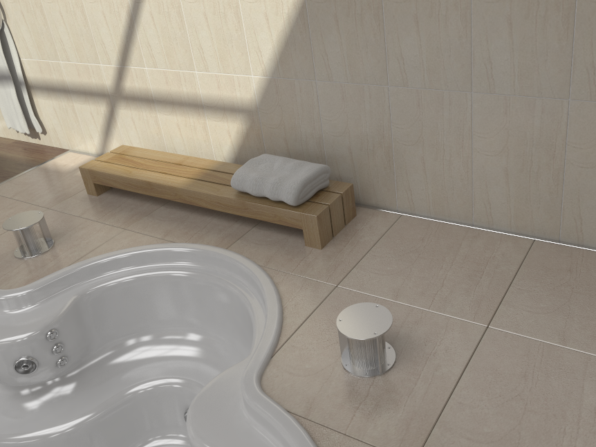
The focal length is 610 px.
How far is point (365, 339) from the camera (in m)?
1.580
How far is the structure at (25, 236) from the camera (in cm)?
239.4
